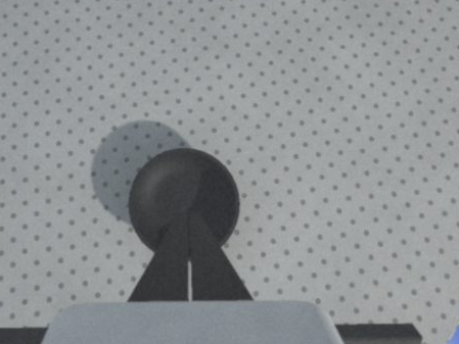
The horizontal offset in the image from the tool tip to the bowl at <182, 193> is 4 mm left.
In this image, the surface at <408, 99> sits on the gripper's right.
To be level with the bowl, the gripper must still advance 93 mm.
